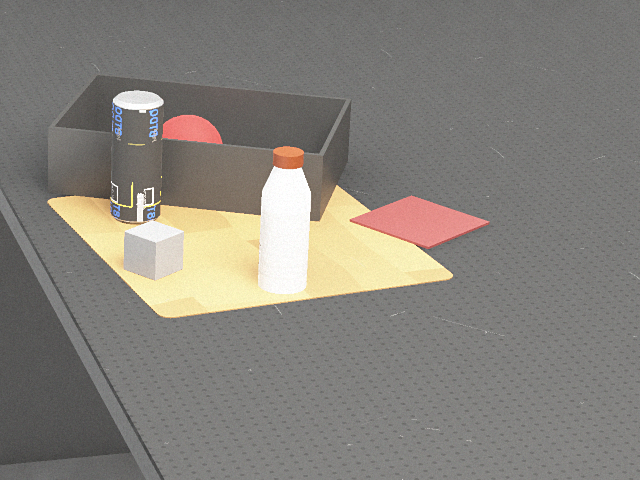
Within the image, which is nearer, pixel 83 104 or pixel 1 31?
pixel 83 104

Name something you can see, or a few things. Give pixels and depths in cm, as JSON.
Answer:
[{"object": "bottle", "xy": [284, 225], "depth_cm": 238.3}, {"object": "block", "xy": [153, 250], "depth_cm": 241.4}]

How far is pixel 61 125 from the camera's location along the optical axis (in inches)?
104.24

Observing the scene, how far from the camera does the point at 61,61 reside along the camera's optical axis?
3.082 m

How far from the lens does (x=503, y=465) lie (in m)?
2.086

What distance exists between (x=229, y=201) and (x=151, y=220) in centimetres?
9.4

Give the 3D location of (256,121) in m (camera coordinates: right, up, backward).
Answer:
(-0.073, 0.136, -2.780)

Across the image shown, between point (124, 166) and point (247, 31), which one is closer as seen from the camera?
point (124, 166)

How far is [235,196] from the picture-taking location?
2606 millimetres

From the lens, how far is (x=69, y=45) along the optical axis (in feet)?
10.324

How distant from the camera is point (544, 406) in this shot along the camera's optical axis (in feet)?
7.221

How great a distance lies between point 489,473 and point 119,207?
647 mm

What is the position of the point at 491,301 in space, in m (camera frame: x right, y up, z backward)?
(0.171, -0.061, -2.423)

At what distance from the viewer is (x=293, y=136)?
2.779m

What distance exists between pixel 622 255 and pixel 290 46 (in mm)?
777

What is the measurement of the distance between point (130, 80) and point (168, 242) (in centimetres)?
41.2

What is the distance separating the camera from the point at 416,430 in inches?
84.30

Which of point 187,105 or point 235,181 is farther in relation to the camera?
point 187,105
